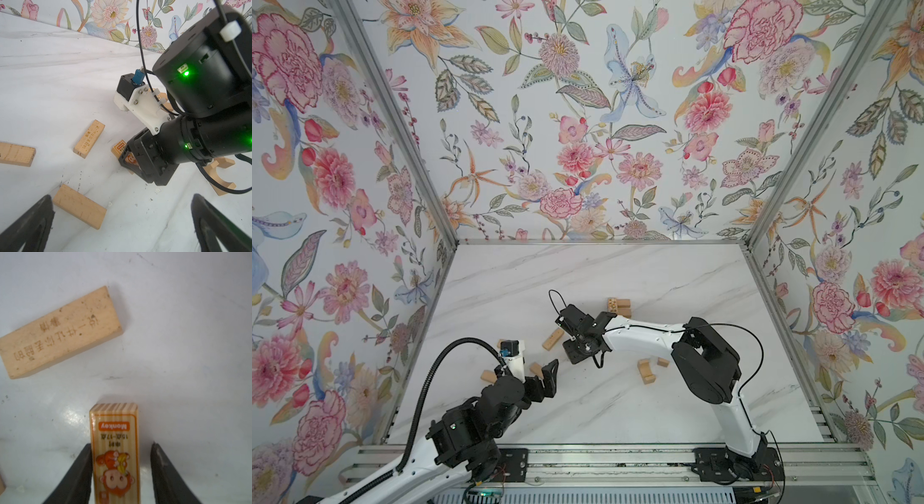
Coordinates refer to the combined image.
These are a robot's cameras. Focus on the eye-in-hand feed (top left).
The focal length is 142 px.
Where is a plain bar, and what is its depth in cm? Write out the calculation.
Pixel: (79, 206)
Opposite edges: (56, 192), (103, 220)
Size in pixels = sqrt((103 - 56)^2 + (220 - 192)^2) = 55 px
Physical size: about 7.5 cm
Distance = focal length * physical size / size in pixels = 142 * 7.5 / 55 = 19.4 cm
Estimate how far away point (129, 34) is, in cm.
61.1
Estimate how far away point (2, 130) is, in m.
0.237
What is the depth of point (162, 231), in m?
0.231
